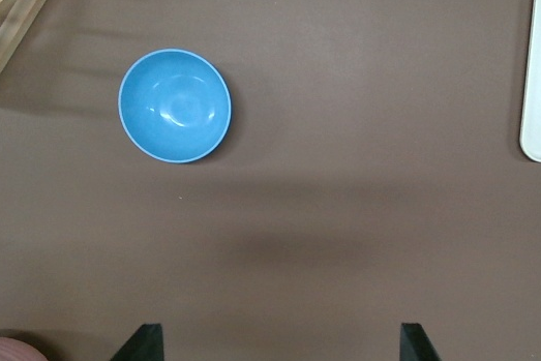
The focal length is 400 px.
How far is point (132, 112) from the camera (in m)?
0.490
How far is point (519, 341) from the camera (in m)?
0.597
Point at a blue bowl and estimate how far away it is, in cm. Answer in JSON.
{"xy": [175, 102], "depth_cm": 51.4}
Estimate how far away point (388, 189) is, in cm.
55.1
